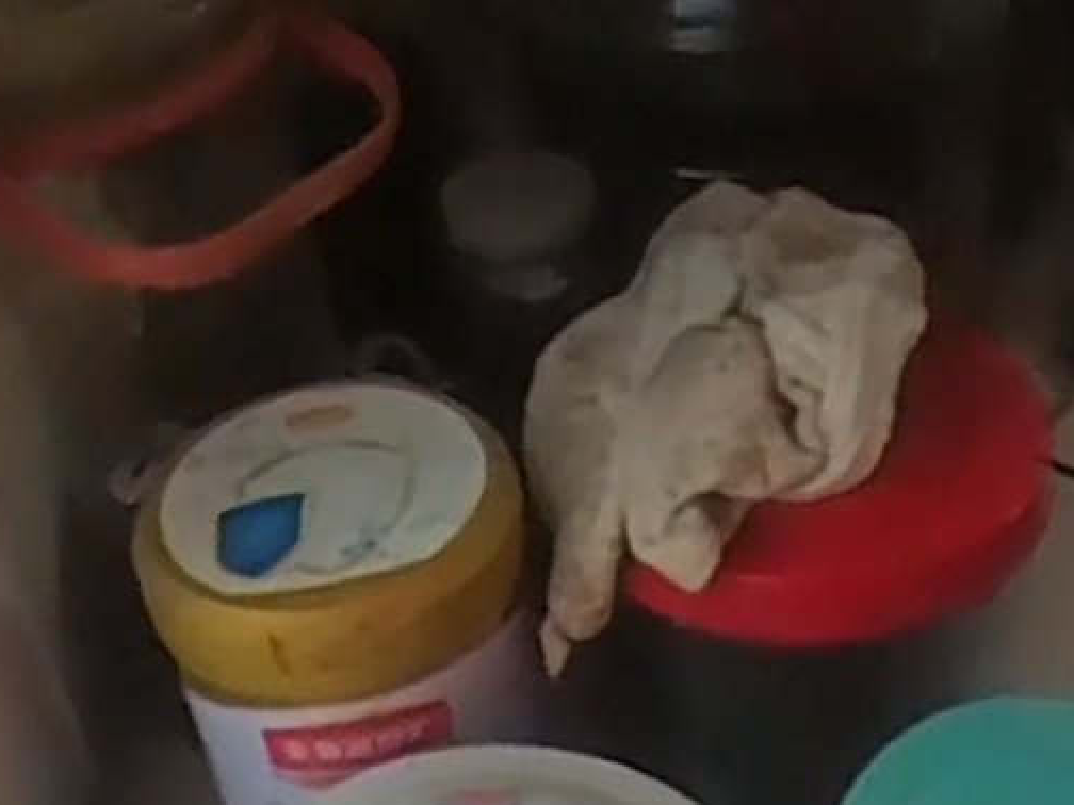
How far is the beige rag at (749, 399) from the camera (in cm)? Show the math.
Endpoints: (900, 230), (551, 676)
Physical size ≈ 20.5 cm
Size in the image = sqrt((900 - 551)^2 + (676 - 230)^2) = 566 px
Focal length ≈ 1610 px
Distance = focal length * physical size / size in the image = 1610 * 20.5 / 566 = 58.3 cm
